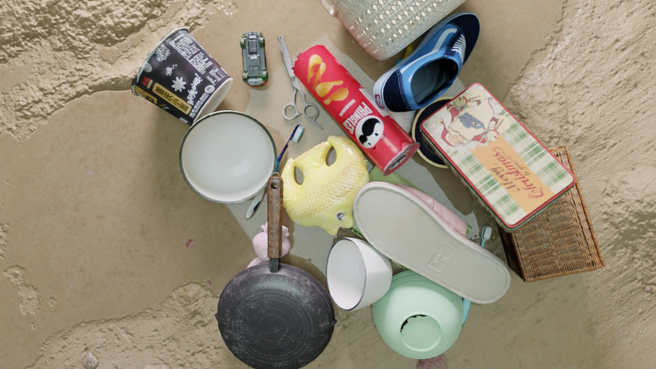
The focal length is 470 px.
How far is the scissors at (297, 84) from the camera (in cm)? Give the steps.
Opposite edges: (277, 37), (322, 128)
True span parallel to the image plane ≈ 17.3 cm
Apparent span = √((322 - 277)² + (128 - 37)²) = 102 px
Depth = focal length × true span / apparent span = 470 × 17.3 / 102 = 79.7 cm
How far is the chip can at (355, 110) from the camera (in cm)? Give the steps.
Opposite edges: (300, 53), (404, 163)
True span parallel to the image plane ≈ 24.0 cm
Apparent span = √((404 - 300)² + (163 - 53)²) = 151 px
Depth = focal length × true span / apparent span = 470 × 24.0 / 151 = 74.7 cm
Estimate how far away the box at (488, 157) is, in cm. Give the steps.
Opposite edges: (448, 101), (544, 209)
True span parallel to the image plane ≈ 20.6 cm
Apparent span = √((544 - 448)² + (209 - 101)²) = 144 px
Depth = focal length × true span / apparent span = 470 × 20.6 / 144 = 67.2 cm
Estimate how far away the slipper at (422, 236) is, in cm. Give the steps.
Opposite edges: (357, 193), (502, 296)
True span parallel to the image plane ≈ 27.7 cm
Apparent span = √((502 - 357)² + (296 - 193)²) = 178 px
Depth = focal length × true span / apparent span = 470 × 27.7 / 178 = 73.1 cm
